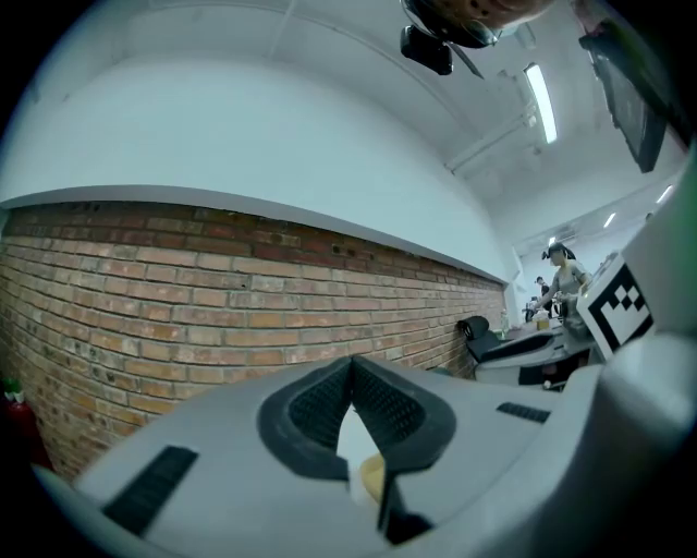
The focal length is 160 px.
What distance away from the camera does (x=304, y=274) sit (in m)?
0.583

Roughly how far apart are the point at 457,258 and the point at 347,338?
0.920m

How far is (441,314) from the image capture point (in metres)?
0.964

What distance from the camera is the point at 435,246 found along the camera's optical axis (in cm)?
86.1

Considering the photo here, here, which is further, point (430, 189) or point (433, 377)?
point (430, 189)

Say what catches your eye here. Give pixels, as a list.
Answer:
- container (374, 475)

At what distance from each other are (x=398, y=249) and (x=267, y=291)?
0.693 m

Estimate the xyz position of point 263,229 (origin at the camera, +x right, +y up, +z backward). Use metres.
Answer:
(-0.312, 0.177, -0.541)

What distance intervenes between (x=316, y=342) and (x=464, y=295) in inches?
50.01

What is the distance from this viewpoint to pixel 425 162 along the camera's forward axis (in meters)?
1.222

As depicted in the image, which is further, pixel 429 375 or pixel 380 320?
pixel 380 320

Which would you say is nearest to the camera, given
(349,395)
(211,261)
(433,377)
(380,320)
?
(433,377)

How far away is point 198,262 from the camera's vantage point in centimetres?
40.9

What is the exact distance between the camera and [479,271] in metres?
1.317

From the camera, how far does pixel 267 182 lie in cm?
44.5

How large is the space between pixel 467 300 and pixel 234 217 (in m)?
1.652

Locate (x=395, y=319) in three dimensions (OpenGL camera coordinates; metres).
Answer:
(0.219, -0.196, -0.749)

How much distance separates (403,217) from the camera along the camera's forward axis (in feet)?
2.509
